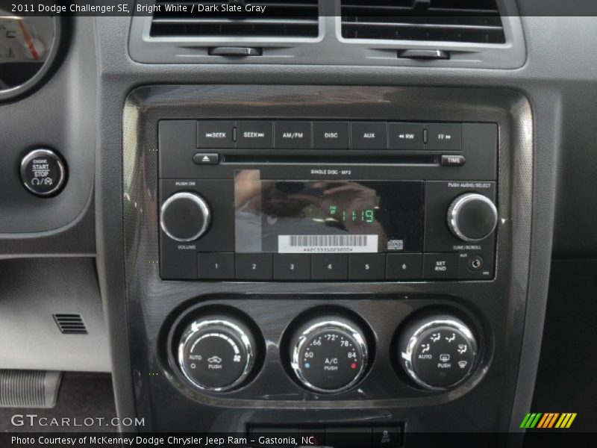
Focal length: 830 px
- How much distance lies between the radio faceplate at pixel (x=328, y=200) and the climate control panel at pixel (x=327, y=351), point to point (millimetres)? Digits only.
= 86
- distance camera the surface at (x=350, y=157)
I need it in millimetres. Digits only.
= 466
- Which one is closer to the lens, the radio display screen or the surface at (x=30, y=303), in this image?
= radio display screen
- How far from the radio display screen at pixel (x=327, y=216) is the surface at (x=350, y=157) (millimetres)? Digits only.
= 35
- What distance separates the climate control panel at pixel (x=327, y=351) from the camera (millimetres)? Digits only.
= 469
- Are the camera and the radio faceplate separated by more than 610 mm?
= no
